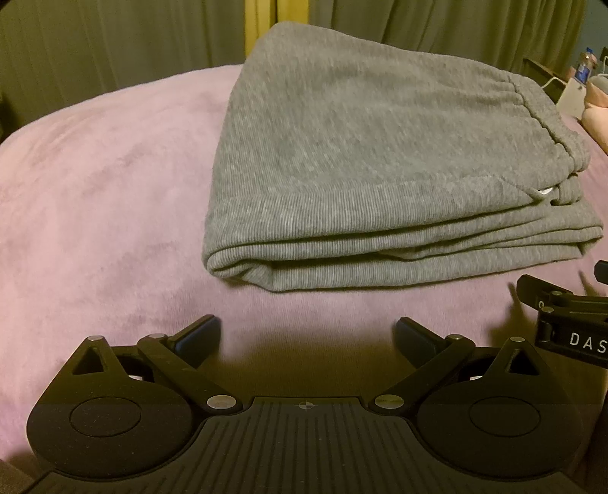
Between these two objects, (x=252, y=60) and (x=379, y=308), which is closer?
(x=379, y=308)

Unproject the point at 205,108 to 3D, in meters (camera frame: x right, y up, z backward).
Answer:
(-0.116, 0.162, -0.279)

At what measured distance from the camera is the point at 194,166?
0.219m

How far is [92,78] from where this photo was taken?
0.745 meters

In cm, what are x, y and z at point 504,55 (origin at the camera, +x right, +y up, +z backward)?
(104.9, 105.3, -97.7)

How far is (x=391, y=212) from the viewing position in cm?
13.0

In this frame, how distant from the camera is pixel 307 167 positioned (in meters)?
0.178

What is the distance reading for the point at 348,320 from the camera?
0.151 metres

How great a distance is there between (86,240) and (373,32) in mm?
1222

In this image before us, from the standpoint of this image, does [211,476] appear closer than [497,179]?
Yes

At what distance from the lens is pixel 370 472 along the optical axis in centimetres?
4.0

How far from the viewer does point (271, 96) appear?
19.9cm

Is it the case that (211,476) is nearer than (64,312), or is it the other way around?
(211,476)

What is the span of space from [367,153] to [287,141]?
0.186ft

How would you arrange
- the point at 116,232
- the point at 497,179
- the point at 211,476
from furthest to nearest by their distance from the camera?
1. the point at 116,232
2. the point at 497,179
3. the point at 211,476

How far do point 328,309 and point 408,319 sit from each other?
4.4 centimetres

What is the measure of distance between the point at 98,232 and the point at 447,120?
0.989ft

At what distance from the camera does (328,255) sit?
0.139m

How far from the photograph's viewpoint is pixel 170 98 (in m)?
0.305

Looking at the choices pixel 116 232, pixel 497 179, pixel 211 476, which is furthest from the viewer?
pixel 116 232

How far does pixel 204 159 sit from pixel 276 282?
5.44 inches

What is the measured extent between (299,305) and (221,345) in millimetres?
48

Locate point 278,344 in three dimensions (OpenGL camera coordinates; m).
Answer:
(-0.015, -0.047, -0.143)
